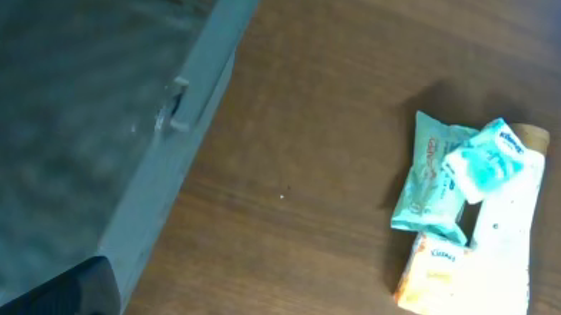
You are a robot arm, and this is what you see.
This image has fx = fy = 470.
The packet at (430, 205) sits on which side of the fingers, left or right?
That's right.
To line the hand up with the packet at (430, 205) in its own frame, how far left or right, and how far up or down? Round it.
Go 8 cm to the right and 22 cm down.
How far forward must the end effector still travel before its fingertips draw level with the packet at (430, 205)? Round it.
31 cm more.
